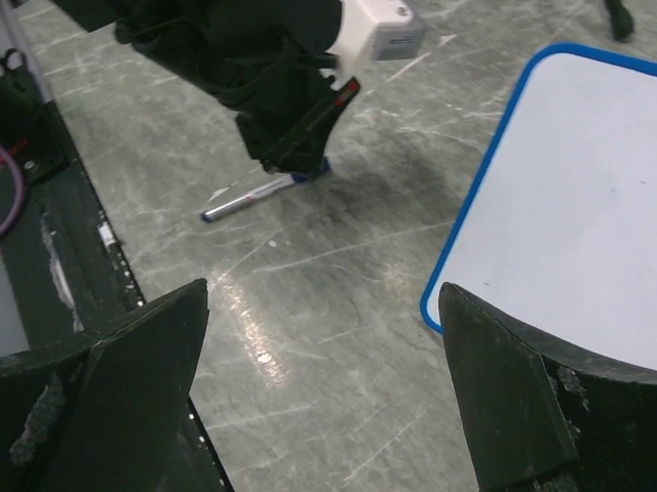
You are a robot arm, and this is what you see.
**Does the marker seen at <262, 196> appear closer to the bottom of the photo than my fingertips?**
no

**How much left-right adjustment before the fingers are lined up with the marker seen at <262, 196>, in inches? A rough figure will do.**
left 3 in

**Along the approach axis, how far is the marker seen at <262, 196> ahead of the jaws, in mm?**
about 219 mm

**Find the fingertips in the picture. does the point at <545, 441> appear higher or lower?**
lower

